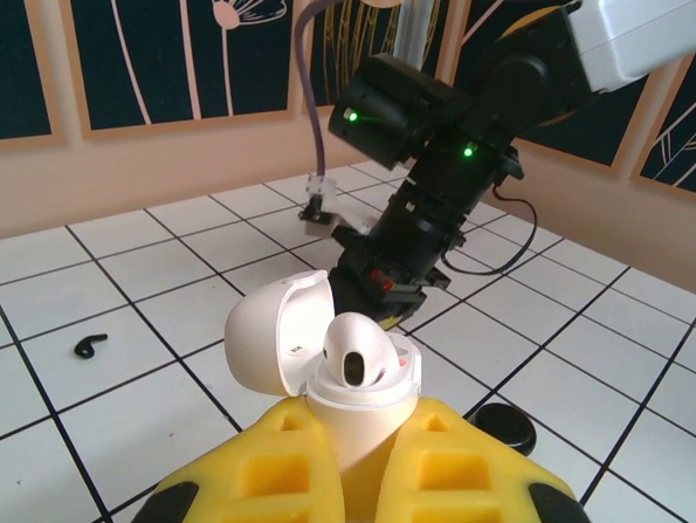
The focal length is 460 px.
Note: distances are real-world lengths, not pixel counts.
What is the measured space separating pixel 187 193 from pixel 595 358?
0.577 metres

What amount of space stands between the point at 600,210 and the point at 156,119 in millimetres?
681

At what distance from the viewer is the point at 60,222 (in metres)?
0.578

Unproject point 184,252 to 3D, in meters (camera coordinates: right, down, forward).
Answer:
(-0.198, -0.011, 0.556)

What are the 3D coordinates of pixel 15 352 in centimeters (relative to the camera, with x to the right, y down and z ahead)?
(-28.2, 7.7, 38.6)

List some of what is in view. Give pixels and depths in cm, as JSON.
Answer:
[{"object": "charging case", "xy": [359, 403], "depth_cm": 7.9}, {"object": "seated white earbud", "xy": [357, 355], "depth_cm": 8.2}]

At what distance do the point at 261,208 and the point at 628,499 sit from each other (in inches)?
21.43

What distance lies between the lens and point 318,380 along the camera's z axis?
0.084 meters

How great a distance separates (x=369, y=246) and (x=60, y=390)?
268 millimetres

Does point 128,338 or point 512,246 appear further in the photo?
point 512,246

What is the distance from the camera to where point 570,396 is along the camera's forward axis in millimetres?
424

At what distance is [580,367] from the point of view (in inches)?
18.15

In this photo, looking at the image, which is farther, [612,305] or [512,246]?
[512,246]

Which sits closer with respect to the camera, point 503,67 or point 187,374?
point 503,67

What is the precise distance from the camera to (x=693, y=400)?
1.440ft

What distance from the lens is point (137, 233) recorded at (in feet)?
1.904

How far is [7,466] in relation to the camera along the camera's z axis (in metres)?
0.302

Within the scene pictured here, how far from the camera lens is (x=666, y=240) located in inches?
27.08
